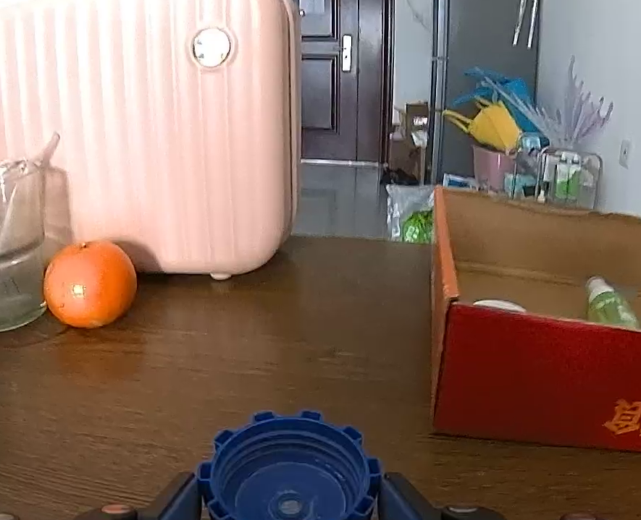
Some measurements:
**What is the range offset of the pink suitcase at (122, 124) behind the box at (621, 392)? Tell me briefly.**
Around 5.4 inches deeper.

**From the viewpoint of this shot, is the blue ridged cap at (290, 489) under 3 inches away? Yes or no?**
no

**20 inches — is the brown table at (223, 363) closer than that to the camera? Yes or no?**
yes

